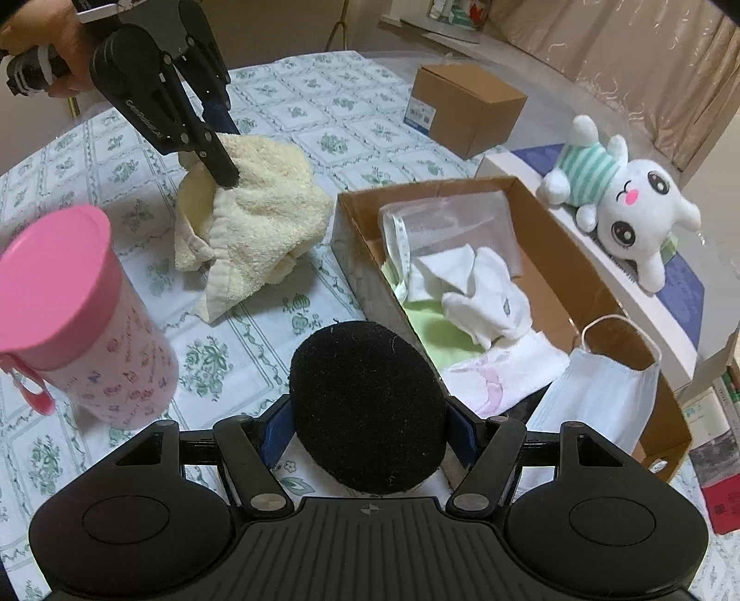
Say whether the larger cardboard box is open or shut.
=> The larger cardboard box is open.
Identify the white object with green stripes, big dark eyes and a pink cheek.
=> It is a plush toy.
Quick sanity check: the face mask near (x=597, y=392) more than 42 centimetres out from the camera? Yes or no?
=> No
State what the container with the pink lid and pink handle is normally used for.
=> It is normally used for holding drinks.
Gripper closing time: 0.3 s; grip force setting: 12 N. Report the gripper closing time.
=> 0.3 s
